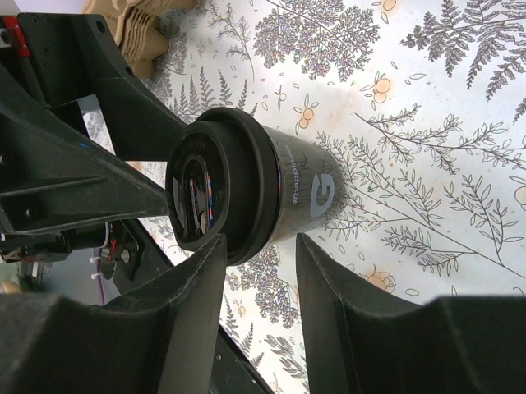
Prompt: How far should the end effector advance along its axis to be level with the black lid? No need to be exact. Write numbers in words.
Response: Twenty-nine millimetres.

Prompt: Tell me the sideways distance I'd have to cover to line up with the black coffee cup. No need to be exact. Write numbers in words.
Response: Left: seven millimetres.

Prompt: How far apart sideways are the gripper tips and the black lid, and in what direction? No need to be exact. Write numbers in words.
Response: Left: eighteen millimetres.

Prompt: Determine if the end effector, advanced 50 millimetres along its pointing direction, would still be short of the black coffee cup. (yes/no)
Response: No.

